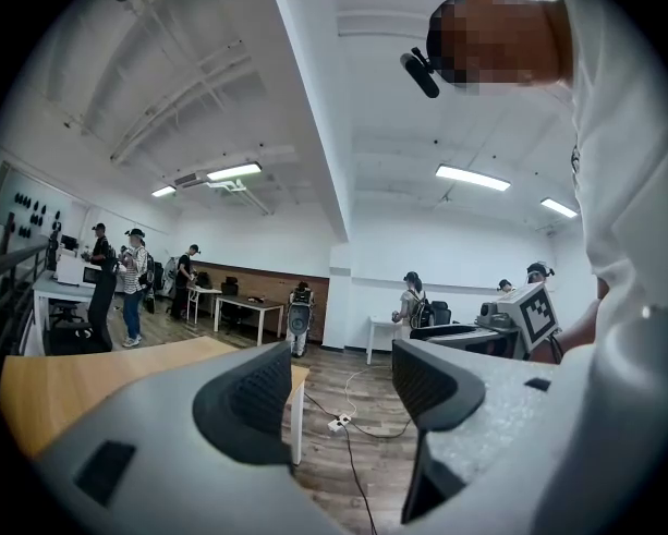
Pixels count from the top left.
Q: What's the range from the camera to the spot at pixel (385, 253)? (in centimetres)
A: 327.4
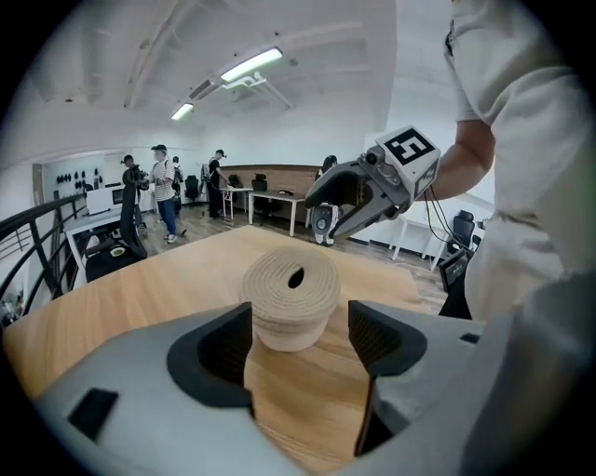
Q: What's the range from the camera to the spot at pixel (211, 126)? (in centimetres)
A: 370.6
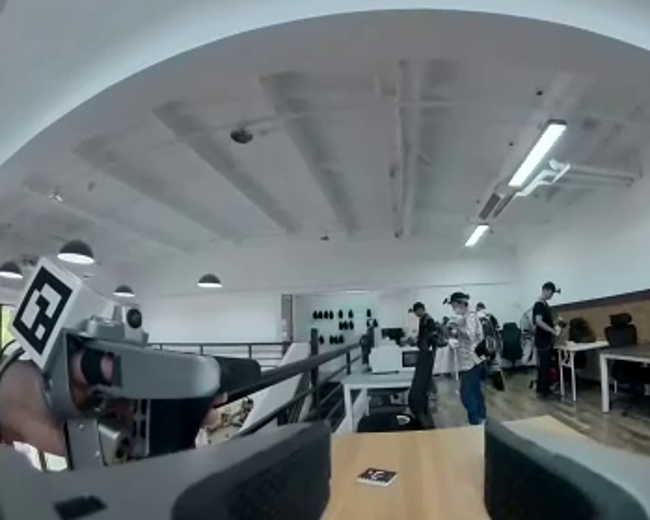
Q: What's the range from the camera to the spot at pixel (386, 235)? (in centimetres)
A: 618.9
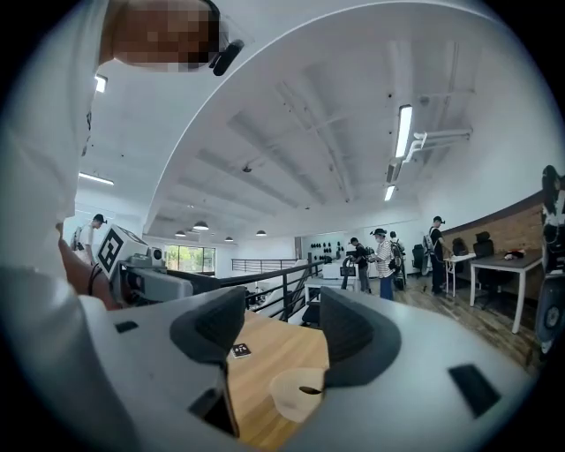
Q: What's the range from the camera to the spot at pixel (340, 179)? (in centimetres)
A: 377.1
